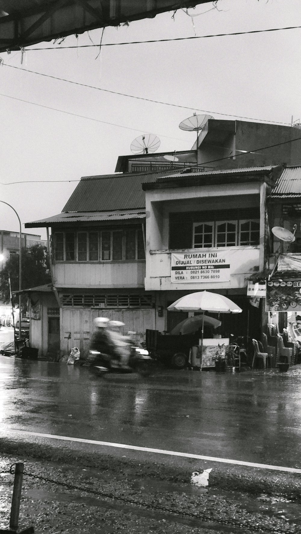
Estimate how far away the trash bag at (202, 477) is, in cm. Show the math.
Edges: (191, 483), (212, 468)
Physical span ≈ 29.6 cm
Span in the image = √((212 − 191)² + (483 − 468)²) = 26 px
Focal length ≈ 540 px
Depth = focal length × physical span ÷ span in the image = 540 × 29.6 ÷ 26 = 614.8 cm
